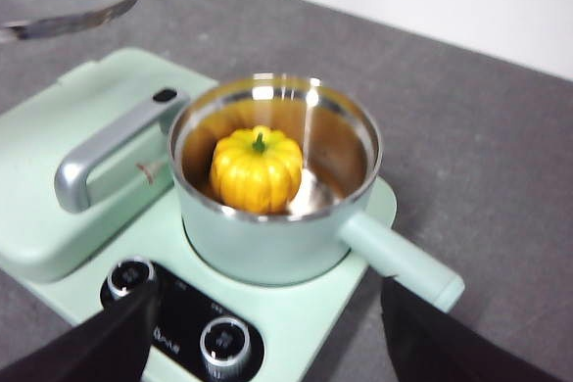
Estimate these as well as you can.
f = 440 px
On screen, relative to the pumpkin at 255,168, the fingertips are lower.
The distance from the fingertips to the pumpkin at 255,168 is 234mm.
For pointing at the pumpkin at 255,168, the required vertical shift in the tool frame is down.
